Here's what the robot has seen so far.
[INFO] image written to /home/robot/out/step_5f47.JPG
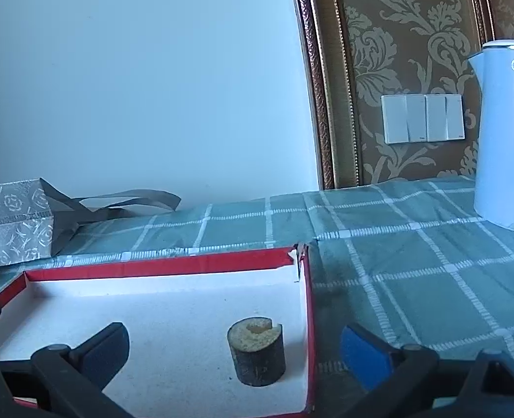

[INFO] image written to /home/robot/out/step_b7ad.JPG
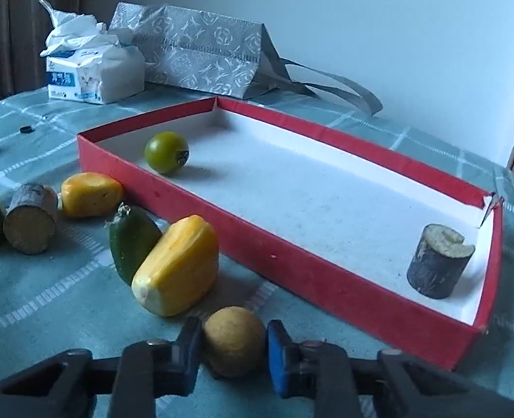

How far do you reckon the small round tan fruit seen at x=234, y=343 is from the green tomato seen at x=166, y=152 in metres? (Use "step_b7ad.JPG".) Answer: roughly 0.188 m
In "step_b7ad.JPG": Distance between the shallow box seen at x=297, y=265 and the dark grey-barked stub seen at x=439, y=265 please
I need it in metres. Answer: roughly 0.086 m
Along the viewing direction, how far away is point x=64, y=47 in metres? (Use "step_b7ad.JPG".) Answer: roughly 0.448 m
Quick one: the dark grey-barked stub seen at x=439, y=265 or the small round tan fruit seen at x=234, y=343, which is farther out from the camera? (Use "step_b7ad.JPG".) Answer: the dark grey-barked stub
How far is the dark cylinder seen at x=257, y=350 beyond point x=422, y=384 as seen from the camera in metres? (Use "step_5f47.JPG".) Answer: roughly 0.134 m
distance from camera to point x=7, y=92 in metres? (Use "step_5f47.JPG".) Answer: roughly 0.671 m
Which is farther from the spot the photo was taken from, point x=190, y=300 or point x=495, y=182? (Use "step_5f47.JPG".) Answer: point x=495, y=182
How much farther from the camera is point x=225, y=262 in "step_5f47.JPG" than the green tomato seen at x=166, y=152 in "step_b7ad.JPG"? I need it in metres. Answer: 0.063 m
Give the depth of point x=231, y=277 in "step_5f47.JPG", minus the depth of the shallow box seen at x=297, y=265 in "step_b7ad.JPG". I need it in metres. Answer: 0.154 m
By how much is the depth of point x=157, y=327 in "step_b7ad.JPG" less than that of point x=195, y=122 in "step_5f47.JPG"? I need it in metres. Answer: 0.544 m
